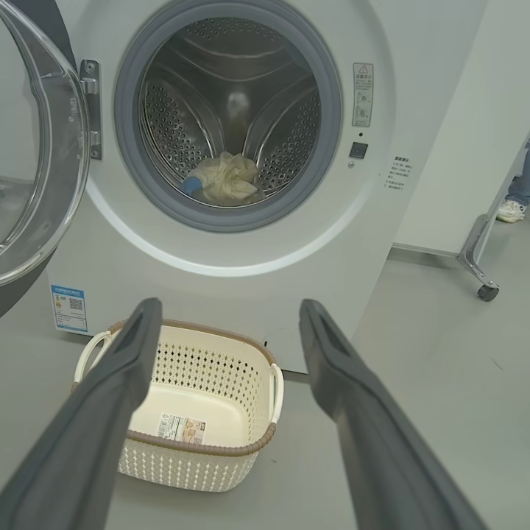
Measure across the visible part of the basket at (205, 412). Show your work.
True span ≈ 24.4 cm
Edges: (185, 488), (228, 333)
Apparent span = √((228 − 185)² + (488 − 333)²) = 161 px
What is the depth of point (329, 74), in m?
0.478
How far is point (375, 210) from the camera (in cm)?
54.9
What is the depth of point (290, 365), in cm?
73.2
